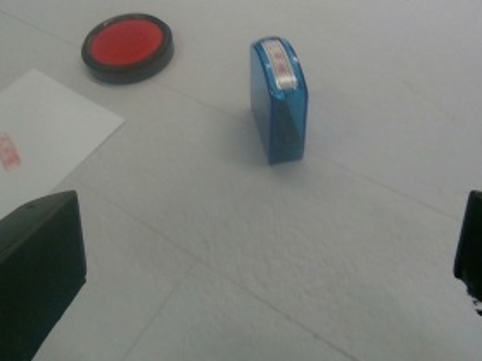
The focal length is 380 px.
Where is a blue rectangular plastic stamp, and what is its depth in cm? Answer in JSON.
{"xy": [279, 94], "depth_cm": 18.4}
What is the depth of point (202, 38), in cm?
29.5
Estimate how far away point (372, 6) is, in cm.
30.2
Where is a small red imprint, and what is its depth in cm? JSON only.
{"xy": [4, 145], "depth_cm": 25.0}
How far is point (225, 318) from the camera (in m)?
0.179
